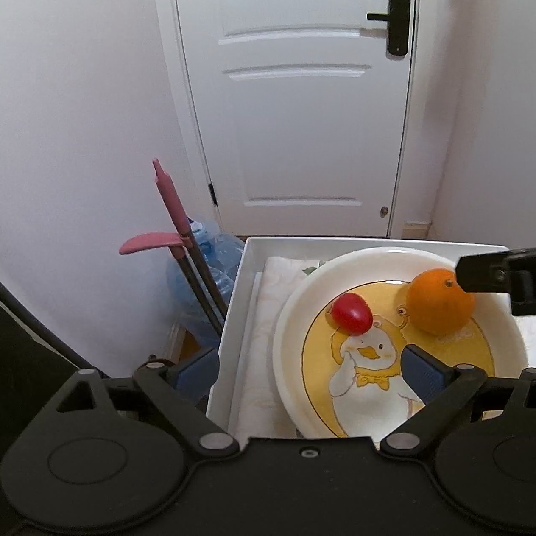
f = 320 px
Is the strip of image to the left of the red cherry tomato at x=350, y=311 narrower than the strip to its right?
(1) no (2) yes
=> (1)
From the camera's view, the red cherry tomato at x=350, y=311 is on which side of the pink handle at x=164, y=182: right or left?
(1) left (2) right
=> (2)
